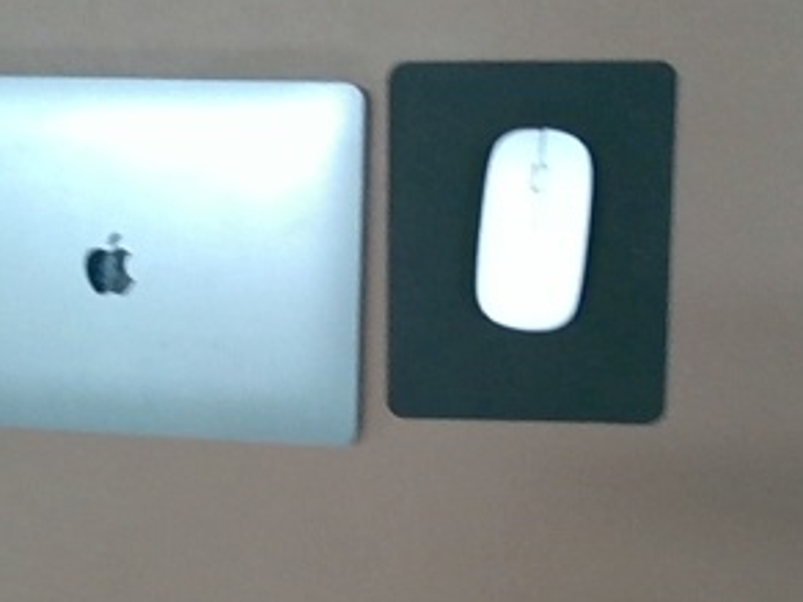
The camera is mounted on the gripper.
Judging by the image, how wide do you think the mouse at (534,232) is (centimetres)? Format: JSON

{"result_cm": 6.0}

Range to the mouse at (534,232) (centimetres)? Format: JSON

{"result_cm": 60.3}

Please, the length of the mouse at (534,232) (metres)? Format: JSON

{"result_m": 0.116}

